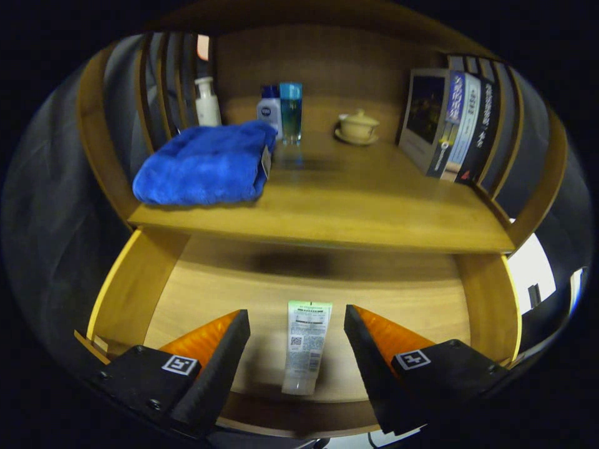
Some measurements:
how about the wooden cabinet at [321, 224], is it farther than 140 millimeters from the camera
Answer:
Yes
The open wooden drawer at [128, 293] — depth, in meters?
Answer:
0.184 meters, roughly.
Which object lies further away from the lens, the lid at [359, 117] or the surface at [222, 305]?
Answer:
The lid at [359, 117] is the farther one.
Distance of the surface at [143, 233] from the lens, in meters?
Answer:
I'd estimate 0.224 meters.
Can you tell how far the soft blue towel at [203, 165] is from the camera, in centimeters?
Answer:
Maybe 20.7 centimeters.
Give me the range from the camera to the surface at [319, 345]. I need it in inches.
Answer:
Roughly 8.2 inches from the viewpoint.
